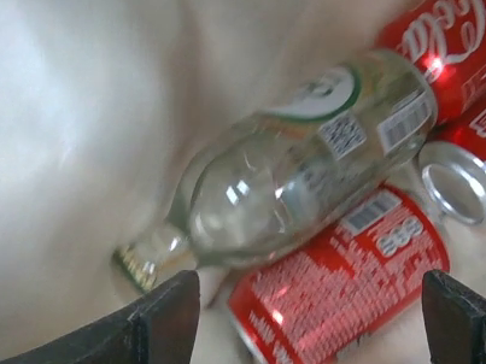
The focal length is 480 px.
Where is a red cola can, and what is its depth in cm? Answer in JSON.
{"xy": [304, 309], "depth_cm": 21.9}
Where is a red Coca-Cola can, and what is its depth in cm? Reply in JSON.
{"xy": [479, 23], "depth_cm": 25.1}
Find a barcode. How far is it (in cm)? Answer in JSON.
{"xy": [367, 215], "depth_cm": 23.7}
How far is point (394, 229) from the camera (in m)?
0.23
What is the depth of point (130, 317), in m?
0.10
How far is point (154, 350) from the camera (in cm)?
10.6
